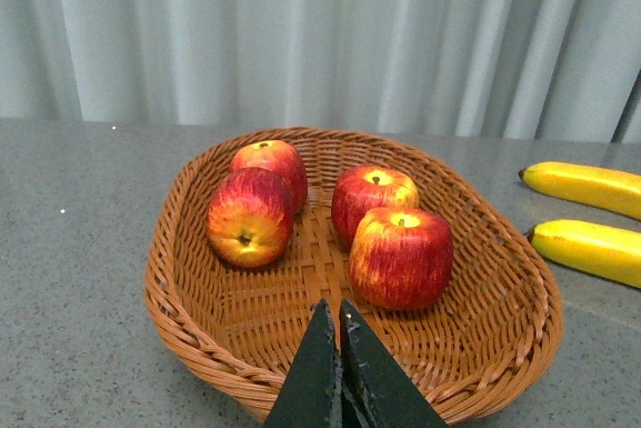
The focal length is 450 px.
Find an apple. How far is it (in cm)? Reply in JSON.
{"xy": [402, 246], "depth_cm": 27.1}
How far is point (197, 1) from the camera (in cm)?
59.2
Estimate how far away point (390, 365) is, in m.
0.076
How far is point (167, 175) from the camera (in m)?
0.510
